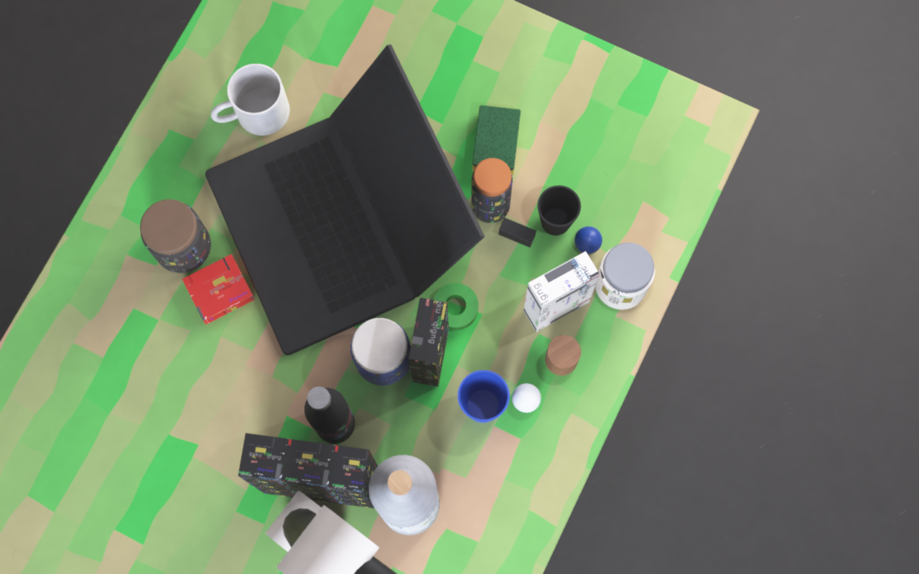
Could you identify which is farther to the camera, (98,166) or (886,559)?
(98,166)

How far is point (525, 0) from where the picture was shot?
300.0cm

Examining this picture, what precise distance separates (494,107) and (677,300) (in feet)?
2.95

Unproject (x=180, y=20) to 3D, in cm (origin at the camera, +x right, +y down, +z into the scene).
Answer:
(-62.5, -59.8, 299.2)

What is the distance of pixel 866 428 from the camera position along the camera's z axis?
2756 mm

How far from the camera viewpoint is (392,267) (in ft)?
6.71

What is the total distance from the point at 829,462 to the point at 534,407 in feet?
3.35

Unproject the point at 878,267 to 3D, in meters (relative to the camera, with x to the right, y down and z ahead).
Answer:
(0.892, -0.042, 2.842)

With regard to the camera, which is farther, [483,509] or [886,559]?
[886,559]

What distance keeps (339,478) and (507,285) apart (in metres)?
0.46

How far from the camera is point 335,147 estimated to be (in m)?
2.09

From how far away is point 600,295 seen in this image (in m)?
2.02

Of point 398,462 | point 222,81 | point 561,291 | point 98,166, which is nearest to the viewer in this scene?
point 398,462

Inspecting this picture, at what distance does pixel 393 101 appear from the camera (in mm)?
1972

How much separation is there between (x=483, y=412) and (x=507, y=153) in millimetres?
403

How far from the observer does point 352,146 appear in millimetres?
2075

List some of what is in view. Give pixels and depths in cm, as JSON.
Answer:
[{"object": "cup", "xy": [558, 209], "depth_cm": 207.4}, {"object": "jar", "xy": [491, 190], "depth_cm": 193.8}]

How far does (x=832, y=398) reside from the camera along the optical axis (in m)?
2.77
